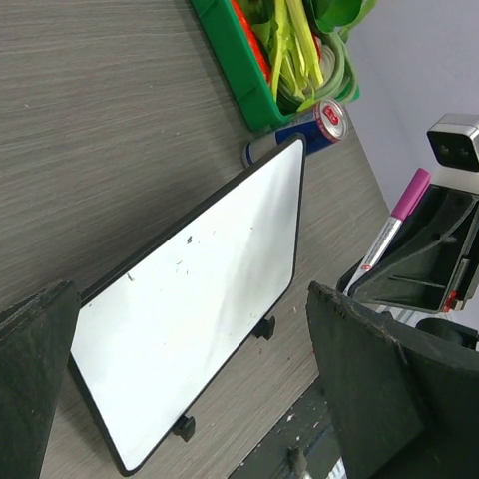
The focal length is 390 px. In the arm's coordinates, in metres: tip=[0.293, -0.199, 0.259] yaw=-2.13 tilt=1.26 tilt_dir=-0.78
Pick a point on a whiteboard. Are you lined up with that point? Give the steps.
Whiteboard: at (163, 323)
Going straight down, the gripper lands at: (93, 317)
Offset right in the picture ≈ 0.064 m
Offset up in the picture ≈ 0.003 m
Picture right, in the arm's axes = (cos(yaw), sin(yaw)) = (cos(-2.13), sin(-2.13)) = (-0.531, -0.848)
Picture up, in the arm's axes = (-sin(yaw), cos(yaw)) = (0.848, -0.531)
Move = offset right × picture right + offset up × picture up = 0.064 × (-0.531, -0.848) + 0.003 × (0.848, -0.531) = (-0.031, -0.056) m
Goal = tip + move = (0.293, -0.199) + (-0.031, -0.056) = (0.262, -0.255) m
Length of the move = √((-0.031)² + (-0.056)²) = 0.064 m
Lined up (within 0.02 m)? 0.064 ≥ 0.02, so no
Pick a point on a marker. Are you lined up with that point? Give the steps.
Marker: at (420, 182)
Going straight down, the gripper lands at: (93, 317)
Offset right in the picture ≈ 0.216 m
Offset up in the picture ≈ 0.108 m
Picture right, in the arm's axes = (cos(yaw), sin(yaw)) = (cos(-2.13), sin(-2.13)) = (-0.531, -0.848)
Picture up, in the arm's axes = (-sin(yaw), cos(yaw)) = (0.848, -0.531)
Move = offset right × picture right + offset up × picture up = 0.216 × (-0.531, -0.848) + 0.108 × (0.848, -0.531) = (-0.023, -0.241) m
Goal = tip + move = (0.293, -0.199) + (-0.023, -0.241) = (0.270, -0.440) m
Length of the move = √((-0.023)² + (-0.241)²) = 0.242 m
Lined up (within 0.02 m)? 0.242 ≥ 0.02, so no
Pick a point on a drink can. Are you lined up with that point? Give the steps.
Drink can: at (322, 124)
Going straight down, the gripper lands at: (93, 317)
Offset right in the picture ≈ 0.244 m
Offset up in the picture ≈ 0.229 m
Picture right, in the arm's axes = (cos(yaw), sin(yaw)) = (cos(-2.13), sin(-2.13)) = (-0.531, -0.848)
Picture up, in the arm's axes = (-sin(yaw), cos(yaw)) = (0.848, -0.531)
Move = offset right × picture right + offset up × picture up = 0.244 × (-0.531, -0.848) + 0.229 × (0.848, -0.531) = (0.065, -0.329) m
Goal = tip + move = (0.293, -0.199) + (0.065, -0.329) = (0.358, -0.528) m
Length of the move = √(0.065² + (-0.329)²) = 0.335 m
Lined up (within 0.02 m)? 0.335 ≥ 0.02, so no
